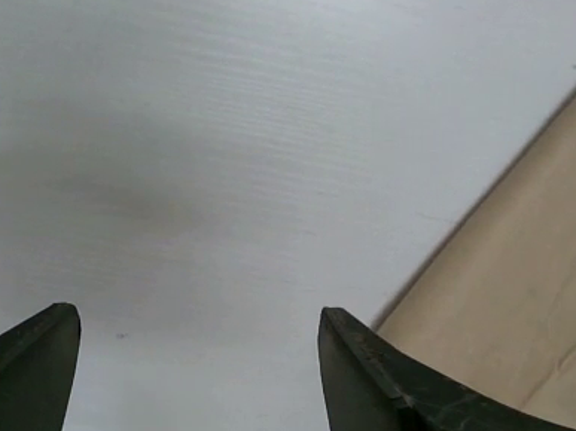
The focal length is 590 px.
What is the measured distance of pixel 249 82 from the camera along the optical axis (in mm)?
218

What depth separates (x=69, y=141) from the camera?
0.702 feet

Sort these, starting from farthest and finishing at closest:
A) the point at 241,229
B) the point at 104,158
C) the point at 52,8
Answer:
the point at 241,229 → the point at 104,158 → the point at 52,8

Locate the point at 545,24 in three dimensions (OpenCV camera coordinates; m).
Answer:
(0.094, -0.070, 0.233)

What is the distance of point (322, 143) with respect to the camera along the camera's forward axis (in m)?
0.237

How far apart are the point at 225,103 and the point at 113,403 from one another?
163 mm

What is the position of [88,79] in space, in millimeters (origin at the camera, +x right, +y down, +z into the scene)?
(-71, -49, 205)

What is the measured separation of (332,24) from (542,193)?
0.123 meters

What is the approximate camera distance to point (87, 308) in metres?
0.250

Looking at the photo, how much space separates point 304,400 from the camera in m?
0.306

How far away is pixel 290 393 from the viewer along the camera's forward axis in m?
0.301

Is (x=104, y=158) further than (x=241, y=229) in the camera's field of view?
No

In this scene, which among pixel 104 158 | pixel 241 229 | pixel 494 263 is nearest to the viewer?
pixel 104 158

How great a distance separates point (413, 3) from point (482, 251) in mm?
118

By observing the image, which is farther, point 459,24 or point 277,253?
point 277,253

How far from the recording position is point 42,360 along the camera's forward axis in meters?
0.115

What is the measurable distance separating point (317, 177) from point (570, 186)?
0.371 ft

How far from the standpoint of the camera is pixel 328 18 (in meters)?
0.214

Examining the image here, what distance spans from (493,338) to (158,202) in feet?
0.603

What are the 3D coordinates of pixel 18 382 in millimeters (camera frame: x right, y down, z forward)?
(-50, 31, 102)

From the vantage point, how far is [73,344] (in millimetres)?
142

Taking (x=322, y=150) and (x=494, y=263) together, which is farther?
(x=494, y=263)

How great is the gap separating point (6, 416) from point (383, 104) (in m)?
0.180
